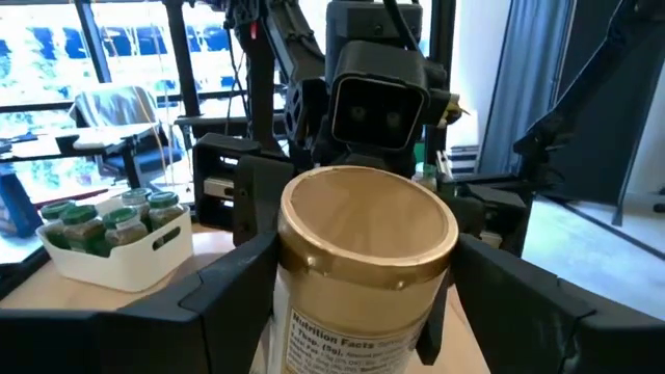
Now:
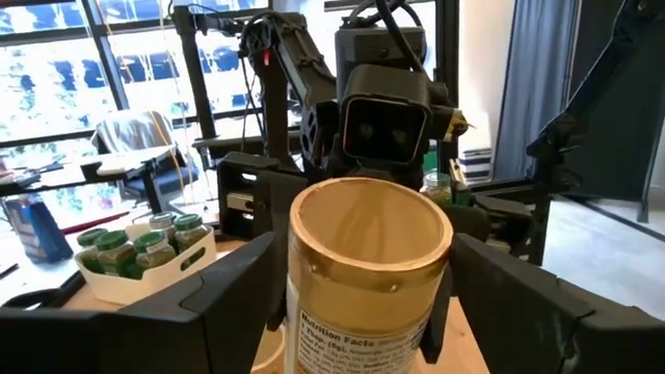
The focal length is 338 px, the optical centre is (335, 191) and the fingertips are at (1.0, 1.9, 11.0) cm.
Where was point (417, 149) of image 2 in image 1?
[411, 134]
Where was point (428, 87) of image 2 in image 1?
[425, 69]
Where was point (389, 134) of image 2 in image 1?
[382, 118]
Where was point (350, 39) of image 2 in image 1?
[343, 12]
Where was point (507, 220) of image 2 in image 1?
[499, 211]
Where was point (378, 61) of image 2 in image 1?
[372, 38]
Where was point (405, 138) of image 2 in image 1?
[399, 123]
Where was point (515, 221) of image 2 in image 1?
[509, 213]
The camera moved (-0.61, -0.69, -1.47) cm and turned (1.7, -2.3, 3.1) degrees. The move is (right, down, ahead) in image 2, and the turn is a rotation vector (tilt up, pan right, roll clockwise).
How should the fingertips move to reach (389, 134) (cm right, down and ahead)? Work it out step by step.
In image 1: (382, 118)
Lens distortion: small
Without the rotation = (382, 118) rotated by (-1.7, 2.3, -3.1) degrees = (392, 125)
Parallax in y = 125 - 134 = -9 px, too small to triangulate
Depth by eye ≈ 18.7 cm
Right of the camera = (x - centre x) · depth / focal length = (389 - 335) · 18.7 / 338 = 3.0 cm
Down from the camera = (y - centre y) · depth / focal length = (134 - 191) · 18.7 / 338 = -3.2 cm
From the fingertips = (right, down, depth) - fingertips = (3.0, -3.2, 18.7) - (1.0, 1.9, 11.0) = (2.0, -5.1, 7.7) cm
Between the fingers? no
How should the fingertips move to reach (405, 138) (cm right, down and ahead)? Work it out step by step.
In image 1: (399, 123)
Lens distortion: small
Without the rotation = (399, 123) rotated by (-1.7, 2.3, -3.1) degrees = (409, 129)
Parallax in y = 129 - 138 = -9 px, too small to triangulate
Depth by eye ≈ 18.7 cm
Right of the camera = (x - centre x) · depth / focal length = (405 - 335) · 18.7 / 338 = 3.9 cm
Down from the camera = (y - centre y) · depth / focal length = (138 - 191) · 18.7 / 338 = -2.9 cm
From the fingertips = (right, down, depth) - fingertips = (3.9, -2.9, 18.7) - (1.0, 1.9, 11.0) = (2.9, -4.8, 7.7) cm
Between the fingers? no
